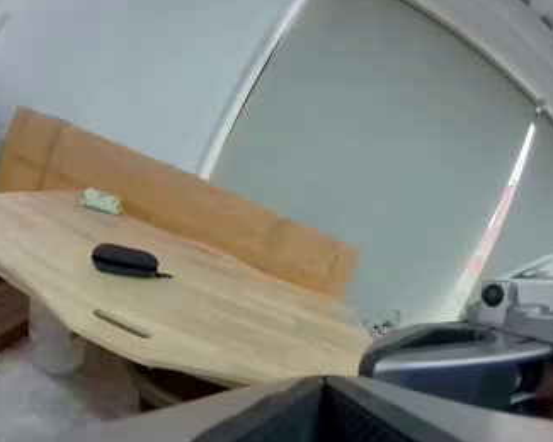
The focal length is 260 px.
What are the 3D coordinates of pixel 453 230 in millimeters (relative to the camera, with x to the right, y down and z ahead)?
(1048, 36, 1311)

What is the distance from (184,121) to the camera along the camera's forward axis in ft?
3.780

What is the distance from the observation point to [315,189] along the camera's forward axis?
131.3 cm

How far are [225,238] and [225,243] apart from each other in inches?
0.89

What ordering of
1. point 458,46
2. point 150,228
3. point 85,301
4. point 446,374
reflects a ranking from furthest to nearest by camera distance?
point 458,46 > point 150,228 > point 85,301 > point 446,374

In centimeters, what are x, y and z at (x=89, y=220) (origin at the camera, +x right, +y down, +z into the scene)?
(-66.4, -1.6, 83.7)

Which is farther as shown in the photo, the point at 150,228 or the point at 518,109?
the point at 518,109

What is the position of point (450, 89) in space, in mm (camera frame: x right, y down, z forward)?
(992, -820, 1246)

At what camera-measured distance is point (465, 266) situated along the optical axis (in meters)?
1.326

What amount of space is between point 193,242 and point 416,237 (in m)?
1.172

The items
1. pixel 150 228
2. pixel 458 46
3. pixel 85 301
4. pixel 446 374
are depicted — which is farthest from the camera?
pixel 458 46

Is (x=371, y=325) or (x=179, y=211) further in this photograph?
(x=371, y=325)

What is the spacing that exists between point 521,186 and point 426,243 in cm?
86.1

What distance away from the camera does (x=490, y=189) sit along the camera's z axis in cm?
128.2

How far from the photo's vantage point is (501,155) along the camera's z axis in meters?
1.263

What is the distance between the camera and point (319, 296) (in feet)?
3.590

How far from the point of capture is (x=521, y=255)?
4.239 feet

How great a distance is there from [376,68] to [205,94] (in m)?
0.909

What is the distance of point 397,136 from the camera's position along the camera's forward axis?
4.201 feet

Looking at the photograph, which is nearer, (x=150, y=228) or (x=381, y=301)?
(x=150, y=228)

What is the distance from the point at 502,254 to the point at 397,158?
100.0 centimetres

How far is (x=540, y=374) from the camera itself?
78mm

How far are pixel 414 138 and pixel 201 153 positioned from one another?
1105 millimetres
